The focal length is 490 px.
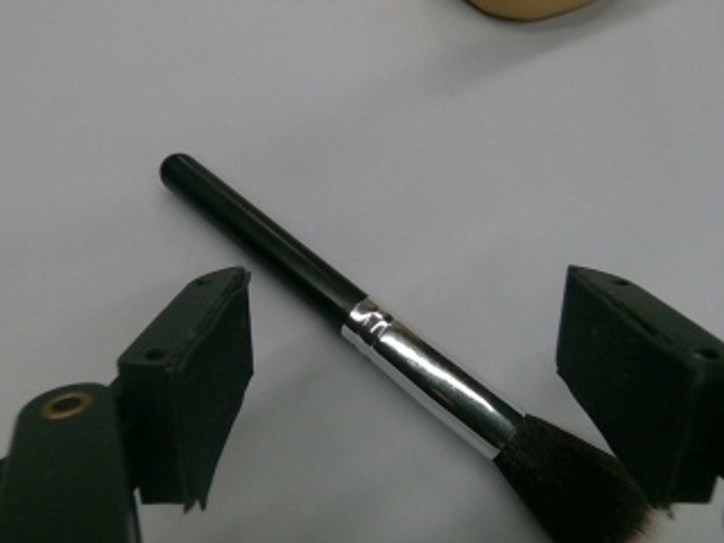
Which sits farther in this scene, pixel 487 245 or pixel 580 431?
pixel 487 245

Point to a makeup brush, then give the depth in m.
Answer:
(390, 345), 0.118 m

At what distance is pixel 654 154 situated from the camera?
0.525 feet

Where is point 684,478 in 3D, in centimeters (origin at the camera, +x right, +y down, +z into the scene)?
(4.6, 3.0, 7.0)

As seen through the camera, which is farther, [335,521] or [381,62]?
[381,62]

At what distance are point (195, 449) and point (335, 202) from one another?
9.3 cm

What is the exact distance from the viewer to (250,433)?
11.7cm

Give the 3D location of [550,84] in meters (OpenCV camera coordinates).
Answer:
(0.067, -0.066, 0.174)

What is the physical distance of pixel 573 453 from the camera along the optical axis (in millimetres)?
103

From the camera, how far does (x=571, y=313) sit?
0.313ft

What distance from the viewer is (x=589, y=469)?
0.333ft

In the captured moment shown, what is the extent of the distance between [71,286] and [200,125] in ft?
0.215

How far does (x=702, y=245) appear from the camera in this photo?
14.4 centimetres

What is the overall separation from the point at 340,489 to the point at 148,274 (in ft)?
0.255

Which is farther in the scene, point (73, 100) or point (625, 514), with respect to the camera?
point (73, 100)

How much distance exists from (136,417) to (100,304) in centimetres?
7.9

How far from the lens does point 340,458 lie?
4.53 inches

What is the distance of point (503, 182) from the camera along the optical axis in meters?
0.154
